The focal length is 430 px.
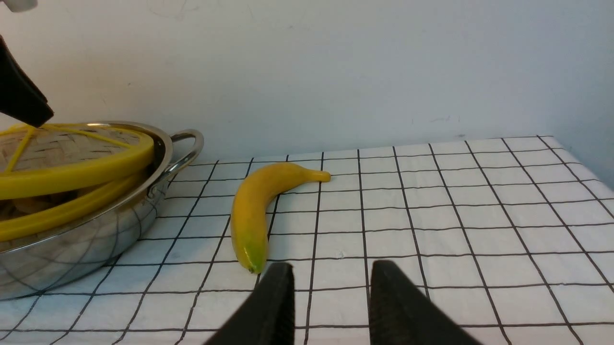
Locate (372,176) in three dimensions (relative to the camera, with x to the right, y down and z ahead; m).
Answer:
(0.063, -0.005, 0.485)

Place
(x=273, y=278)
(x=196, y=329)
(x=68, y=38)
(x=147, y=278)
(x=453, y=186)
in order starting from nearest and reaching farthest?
(x=273, y=278) < (x=196, y=329) < (x=147, y=278) < (x=453, y=186) < (x=68, y=38)

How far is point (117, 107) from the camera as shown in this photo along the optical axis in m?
0.554

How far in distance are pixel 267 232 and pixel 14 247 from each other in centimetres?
19.8

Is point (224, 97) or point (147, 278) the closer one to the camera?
point (147, 278)

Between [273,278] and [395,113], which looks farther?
[395,113]

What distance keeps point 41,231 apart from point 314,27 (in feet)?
1.082

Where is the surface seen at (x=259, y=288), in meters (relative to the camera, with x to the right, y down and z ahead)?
(-0.013, 0.024, 0.098)

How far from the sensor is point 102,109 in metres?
0.557

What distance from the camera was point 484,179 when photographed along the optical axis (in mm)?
454

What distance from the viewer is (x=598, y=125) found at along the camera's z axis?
1.719ft

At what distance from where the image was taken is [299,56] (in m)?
0.502

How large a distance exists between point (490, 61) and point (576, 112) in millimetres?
127

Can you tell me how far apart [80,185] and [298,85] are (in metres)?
0.268

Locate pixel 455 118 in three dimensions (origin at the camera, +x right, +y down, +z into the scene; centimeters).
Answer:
(17.0, -7.6, 52.9)

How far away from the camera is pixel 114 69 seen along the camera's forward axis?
527 mm

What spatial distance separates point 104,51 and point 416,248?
42.1 cm

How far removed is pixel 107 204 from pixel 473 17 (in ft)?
1.333

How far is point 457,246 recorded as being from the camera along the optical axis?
36.6cm

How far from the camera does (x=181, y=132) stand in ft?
1.775

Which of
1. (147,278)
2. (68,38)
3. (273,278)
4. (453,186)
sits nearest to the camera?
(273,278)

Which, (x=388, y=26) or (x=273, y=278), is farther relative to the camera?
(x=388, y=26)

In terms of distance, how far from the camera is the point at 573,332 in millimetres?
281
